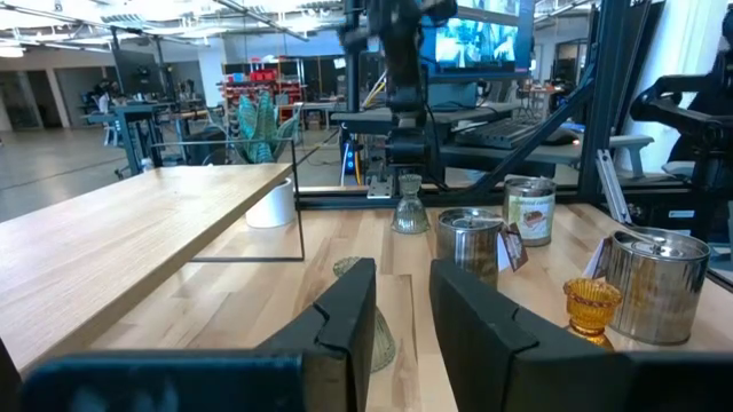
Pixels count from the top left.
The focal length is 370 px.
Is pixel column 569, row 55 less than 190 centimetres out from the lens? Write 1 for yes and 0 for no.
0
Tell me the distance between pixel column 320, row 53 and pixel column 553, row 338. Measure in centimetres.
439.3
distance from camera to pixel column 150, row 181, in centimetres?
42.0
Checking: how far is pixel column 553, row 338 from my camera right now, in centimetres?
6.2
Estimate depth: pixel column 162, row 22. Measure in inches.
141.2
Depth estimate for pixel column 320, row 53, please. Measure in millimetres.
4055
